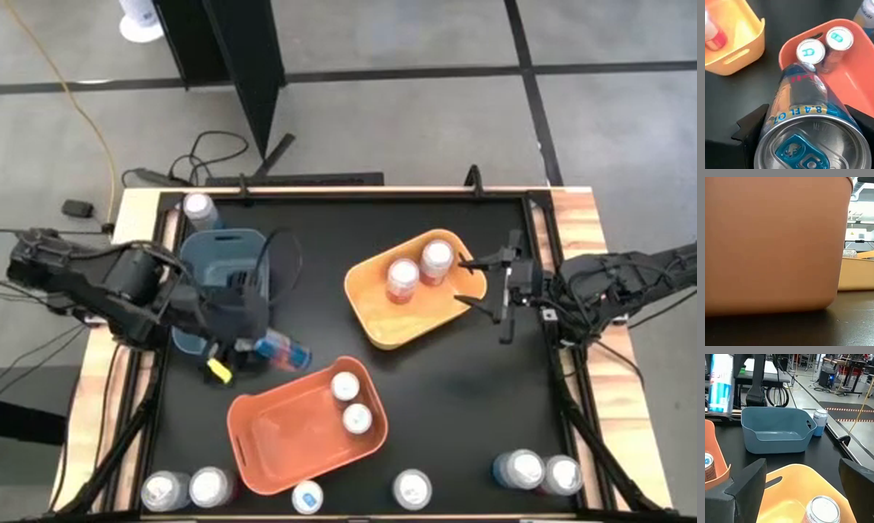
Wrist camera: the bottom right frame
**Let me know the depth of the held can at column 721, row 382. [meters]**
0.325

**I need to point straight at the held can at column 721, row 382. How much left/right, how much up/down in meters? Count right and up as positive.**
-0.154, +0.055

